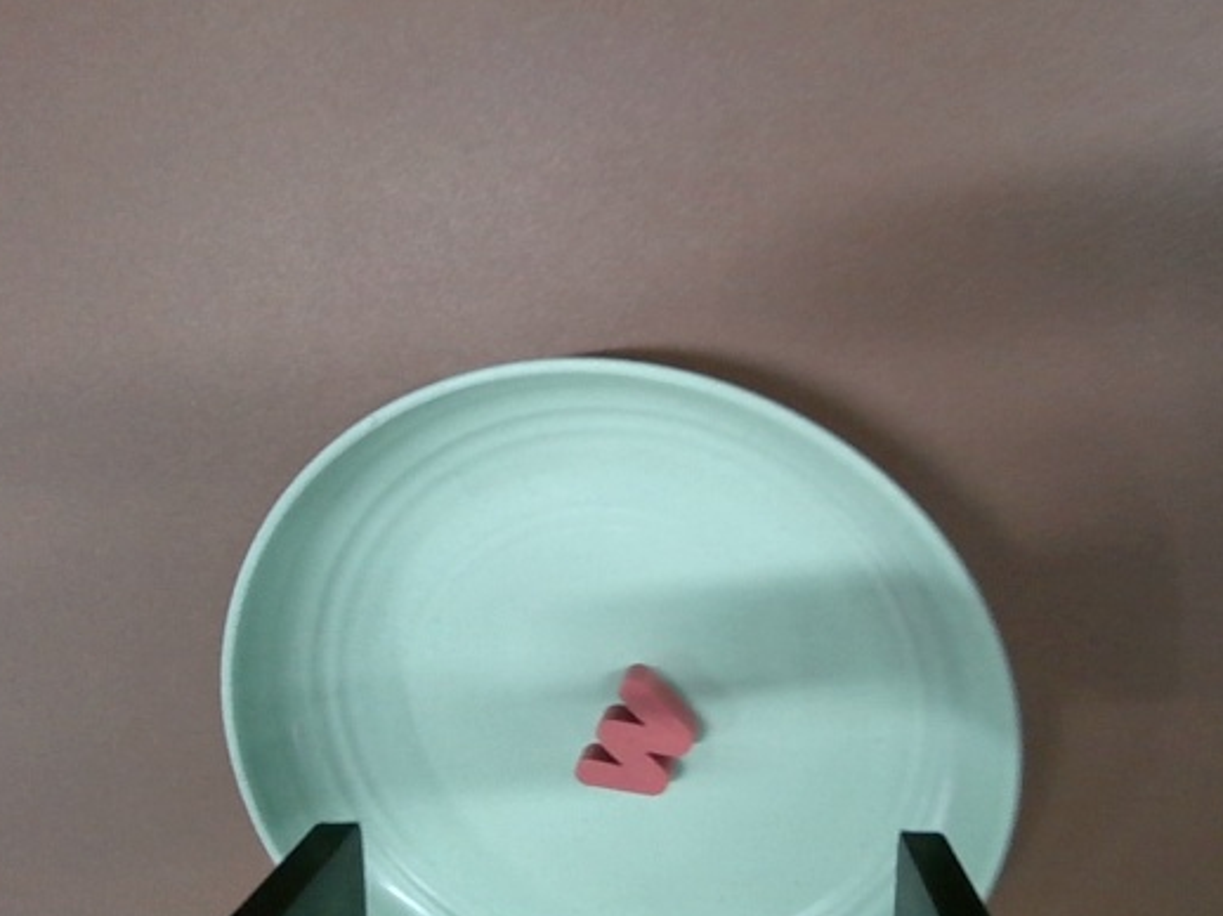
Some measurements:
Report the point-to-point distance between the red lowercase letter at (638, 735) and the green plate at (447, 572).
Approx. 2.6 in
From this vantage point, how far off is the red lowercase letter?
Approx. 9.4 in
How much jaw opening does the red lowercase letter require?
Approx. 0.9 in
